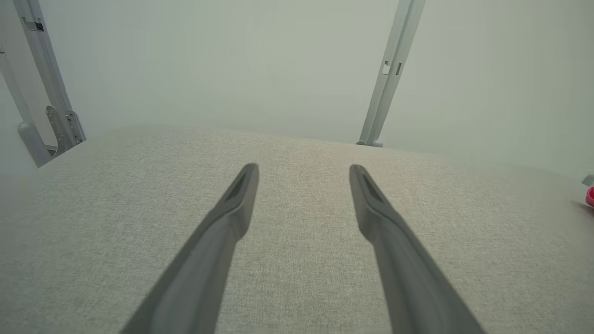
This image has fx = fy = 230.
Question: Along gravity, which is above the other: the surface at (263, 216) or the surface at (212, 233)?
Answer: the surface at (212, 233)

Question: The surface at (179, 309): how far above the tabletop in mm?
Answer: 139 millimeters

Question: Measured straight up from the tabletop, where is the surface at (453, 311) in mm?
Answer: 146 millimeters

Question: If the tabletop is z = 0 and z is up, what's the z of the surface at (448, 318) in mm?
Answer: 146 millimeters

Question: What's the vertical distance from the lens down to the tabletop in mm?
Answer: 199 millimeters

